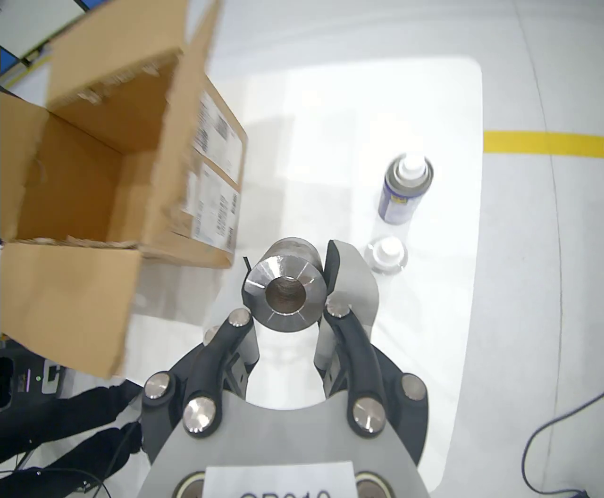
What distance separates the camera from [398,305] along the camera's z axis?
0.944 feet

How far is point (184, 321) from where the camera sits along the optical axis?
0.376 meters

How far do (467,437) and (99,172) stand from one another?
3.863 feet

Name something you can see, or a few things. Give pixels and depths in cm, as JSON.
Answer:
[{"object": "spray can", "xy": [405, 190], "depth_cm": 21.8}, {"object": "metal cylinder", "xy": [286, 289], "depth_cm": 10.4}]

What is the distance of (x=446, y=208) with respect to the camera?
0.289 meters

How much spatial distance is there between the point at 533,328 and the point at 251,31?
1.965m

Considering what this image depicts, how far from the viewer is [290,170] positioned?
365mm

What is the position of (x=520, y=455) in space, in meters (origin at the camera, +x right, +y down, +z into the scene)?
(0.665, 0.610, 0.599)

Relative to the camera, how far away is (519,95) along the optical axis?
2.707 ft

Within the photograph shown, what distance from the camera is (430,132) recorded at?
12.22 inches

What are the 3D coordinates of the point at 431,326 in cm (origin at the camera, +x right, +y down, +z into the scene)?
(16.2, 9.4, 27.3)

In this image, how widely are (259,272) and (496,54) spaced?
147.5 centimetres

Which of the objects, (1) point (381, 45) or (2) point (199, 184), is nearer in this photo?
(2) point (199, 184)

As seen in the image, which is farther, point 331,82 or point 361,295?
point 331,82

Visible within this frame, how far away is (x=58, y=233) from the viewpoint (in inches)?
14.66

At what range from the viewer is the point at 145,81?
11.38 inches

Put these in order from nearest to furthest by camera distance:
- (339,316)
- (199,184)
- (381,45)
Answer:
(339,316), (199,184), (381,45)

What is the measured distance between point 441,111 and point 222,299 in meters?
0.387
